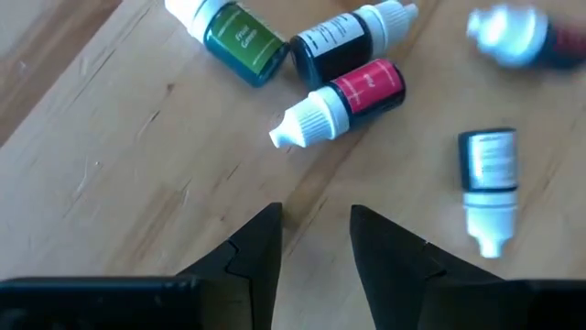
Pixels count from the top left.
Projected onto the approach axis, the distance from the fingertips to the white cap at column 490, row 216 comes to 0.6 centimetres.
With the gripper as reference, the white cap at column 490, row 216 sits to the right.
